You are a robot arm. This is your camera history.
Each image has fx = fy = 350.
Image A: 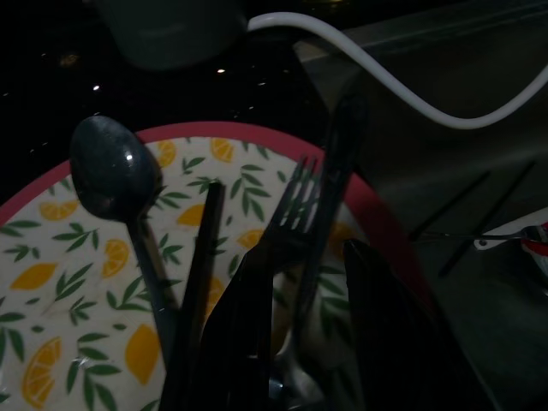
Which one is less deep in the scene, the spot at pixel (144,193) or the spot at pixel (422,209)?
the spot at pixel (144,193)
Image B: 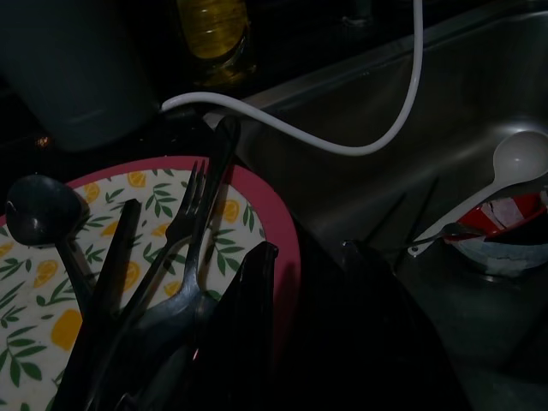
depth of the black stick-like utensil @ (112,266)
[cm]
16.6 centimeters
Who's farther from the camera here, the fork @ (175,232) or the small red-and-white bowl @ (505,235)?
the small red-and-white bowl
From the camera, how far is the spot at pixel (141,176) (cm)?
22.8 centimeters
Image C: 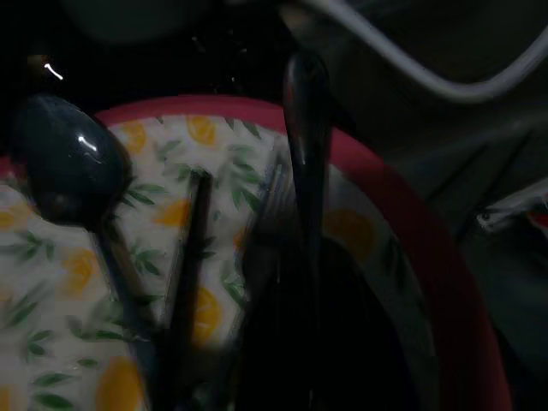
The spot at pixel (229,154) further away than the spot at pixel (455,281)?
yes
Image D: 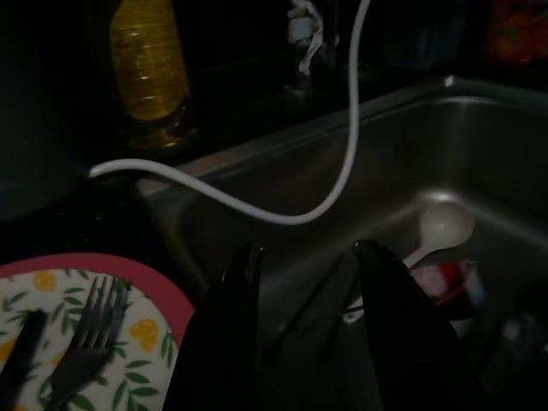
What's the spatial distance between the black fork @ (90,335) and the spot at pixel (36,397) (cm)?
3.1 centimeters
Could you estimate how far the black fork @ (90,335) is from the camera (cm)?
16.9 centimeters
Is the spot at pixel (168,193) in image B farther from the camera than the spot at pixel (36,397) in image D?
yes
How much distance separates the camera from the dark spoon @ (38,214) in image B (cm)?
19.5 centimeters
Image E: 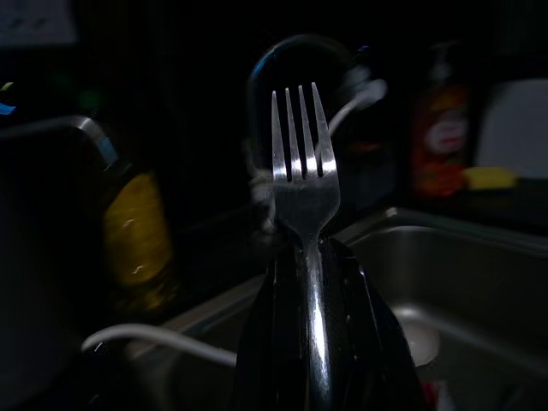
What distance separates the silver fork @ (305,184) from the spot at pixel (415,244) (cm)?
55.6 centimeters
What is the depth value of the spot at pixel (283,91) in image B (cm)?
39.0 centimeters
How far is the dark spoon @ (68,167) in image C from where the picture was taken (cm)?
13.6 centimeters
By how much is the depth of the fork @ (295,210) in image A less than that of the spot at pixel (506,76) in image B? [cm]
33.7 centimeters
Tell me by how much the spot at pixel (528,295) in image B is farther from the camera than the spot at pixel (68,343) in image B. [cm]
21.9 centimeters
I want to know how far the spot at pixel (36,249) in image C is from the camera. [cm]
13.7 centimeters
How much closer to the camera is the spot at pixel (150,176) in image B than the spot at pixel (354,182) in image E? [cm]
40.5 centimeters
